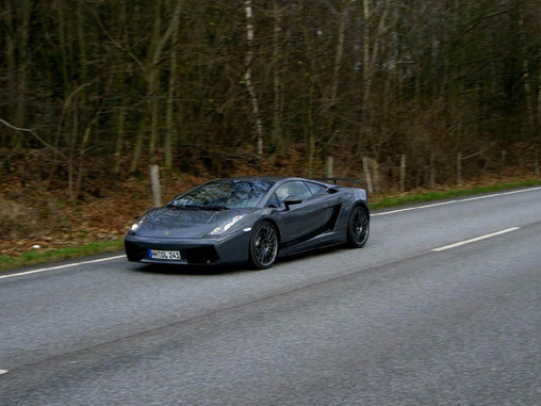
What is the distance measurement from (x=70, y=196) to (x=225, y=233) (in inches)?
424

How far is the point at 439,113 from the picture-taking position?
2980 cm

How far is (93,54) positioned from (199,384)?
1729 cm

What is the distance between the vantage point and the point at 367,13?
26.2 m

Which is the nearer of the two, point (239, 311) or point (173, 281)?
point (239, 311)

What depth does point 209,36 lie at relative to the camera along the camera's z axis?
2286 centimetres

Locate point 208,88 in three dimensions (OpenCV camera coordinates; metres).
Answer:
(-1.97, -3.61, 23.28)

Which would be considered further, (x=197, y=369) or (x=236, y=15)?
(x=236, y=15)

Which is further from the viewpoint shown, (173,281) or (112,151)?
(112,151)

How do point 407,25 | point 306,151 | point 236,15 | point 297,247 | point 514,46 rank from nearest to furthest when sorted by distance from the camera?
point 297,247 → point 236,15 → point 306,151 → point 407,25 → point 514,46

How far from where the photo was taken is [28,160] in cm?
2131

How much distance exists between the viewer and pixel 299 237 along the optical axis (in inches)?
436

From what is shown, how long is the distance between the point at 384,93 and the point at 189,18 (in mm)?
8734

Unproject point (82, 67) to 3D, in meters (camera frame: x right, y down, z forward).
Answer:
(-5.40, -3.88, 21.16)

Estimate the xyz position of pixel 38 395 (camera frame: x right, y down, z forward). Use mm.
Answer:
(-1540, 1282, 4881)

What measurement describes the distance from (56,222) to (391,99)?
15139mm

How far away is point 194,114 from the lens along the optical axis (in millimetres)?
24138

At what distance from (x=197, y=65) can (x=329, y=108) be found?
178 inches

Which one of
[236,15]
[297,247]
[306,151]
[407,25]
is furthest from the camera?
[407,25]

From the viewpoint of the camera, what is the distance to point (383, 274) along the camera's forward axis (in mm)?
9866

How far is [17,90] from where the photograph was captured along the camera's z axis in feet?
68.9

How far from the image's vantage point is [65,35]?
22.2 m

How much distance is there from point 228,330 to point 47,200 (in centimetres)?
1225
